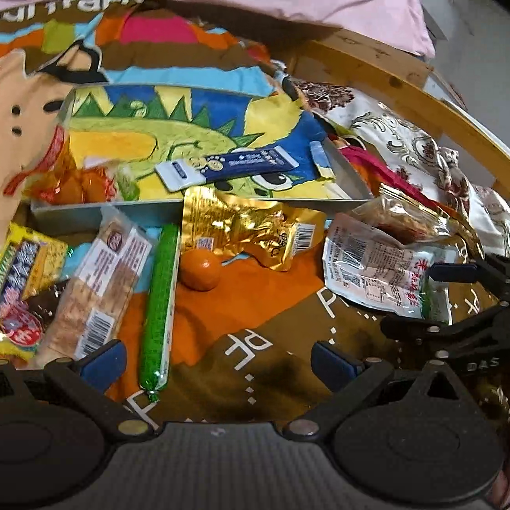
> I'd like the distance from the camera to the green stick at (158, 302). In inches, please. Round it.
7
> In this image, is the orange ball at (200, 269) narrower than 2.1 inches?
yes
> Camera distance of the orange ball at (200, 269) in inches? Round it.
8
